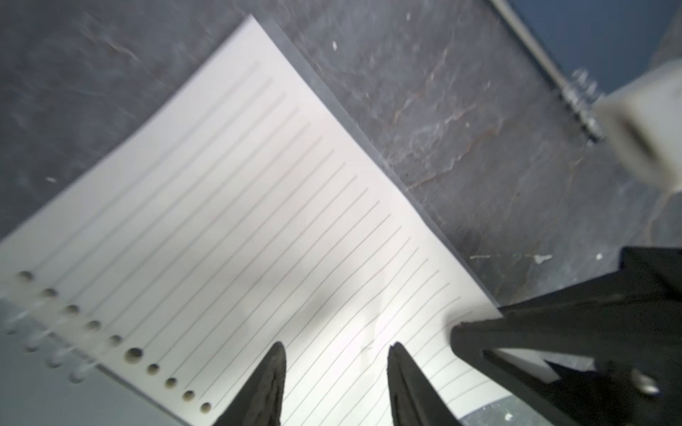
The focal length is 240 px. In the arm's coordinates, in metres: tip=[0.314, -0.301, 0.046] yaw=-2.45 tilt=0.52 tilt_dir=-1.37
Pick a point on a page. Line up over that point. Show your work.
Page: at (238, 235)
Going straight down, the gripper lands at: (323, 316)
Gap right in the picture ≈ -0.041 m
Gap up in the picture ≈ 0.041 m
Picture right, in the arm's axes = (cos(yaw), sin(yaw)) = (cos(-2.45), sin(-2.45)) = (-0.770, -0.638)
Picture up, in the arm's axes = (-sin(yaw), cos(yaw)) = (0.638, -0.770)
Move = gap right × picture right + gap up × picture up = -0.041 × (-0.770, -0.638) + 0.041 × (0.638, -0.770) = (0.058, -0.005) m
Goal = tip + move = (0.314, -0.301) + (0.058, -0.005) = (0.372, -0.306) m
Length of the move = √(0.058² + (-0.005)²) = 0.058 m
Lined up to begin with (within 0.02 m)? 0.058 ≥ 0.02, so no
